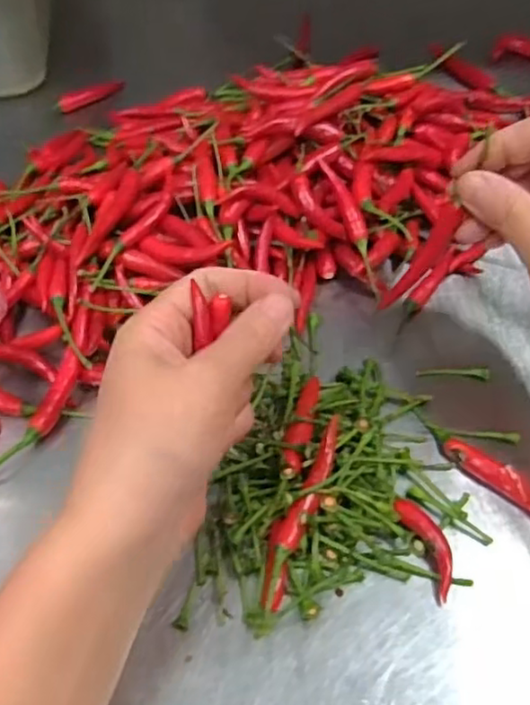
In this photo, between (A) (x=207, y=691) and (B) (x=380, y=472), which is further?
(B) (x=380, y=472)

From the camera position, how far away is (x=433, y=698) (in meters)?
0.28

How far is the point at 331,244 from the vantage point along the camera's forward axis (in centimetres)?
43.7

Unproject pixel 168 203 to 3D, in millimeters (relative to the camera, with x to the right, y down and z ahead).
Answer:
(-59, -90, 414)

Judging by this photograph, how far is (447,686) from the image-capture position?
0.28 meters

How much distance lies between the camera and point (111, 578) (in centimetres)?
23.1

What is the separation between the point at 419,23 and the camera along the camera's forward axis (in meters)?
1.01

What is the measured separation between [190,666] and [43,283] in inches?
9.34

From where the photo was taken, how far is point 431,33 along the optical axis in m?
1.01

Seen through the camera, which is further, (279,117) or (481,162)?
(279,117)

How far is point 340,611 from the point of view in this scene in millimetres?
302

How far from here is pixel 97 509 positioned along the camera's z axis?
0.23 m

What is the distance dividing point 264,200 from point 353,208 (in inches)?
2.26

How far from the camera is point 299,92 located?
46.9 centimetres

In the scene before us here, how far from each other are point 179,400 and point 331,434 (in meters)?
0.10

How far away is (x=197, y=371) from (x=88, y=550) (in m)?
0.08

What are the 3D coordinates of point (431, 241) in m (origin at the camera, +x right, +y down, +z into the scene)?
(0.085, -0.055, 0.346)

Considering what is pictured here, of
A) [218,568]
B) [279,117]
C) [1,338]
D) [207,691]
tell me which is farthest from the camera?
[279,117]

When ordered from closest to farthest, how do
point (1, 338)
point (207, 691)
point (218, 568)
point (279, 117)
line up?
point (207, 691) → point (218, 568) → point (1, 338) → point (279, 117)

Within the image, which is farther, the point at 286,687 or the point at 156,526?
the point at 286,687

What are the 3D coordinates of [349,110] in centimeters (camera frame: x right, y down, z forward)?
(5.8, -16.5, 47.5)

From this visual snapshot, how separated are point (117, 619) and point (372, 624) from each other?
0.12 m

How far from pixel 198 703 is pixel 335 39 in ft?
3.32
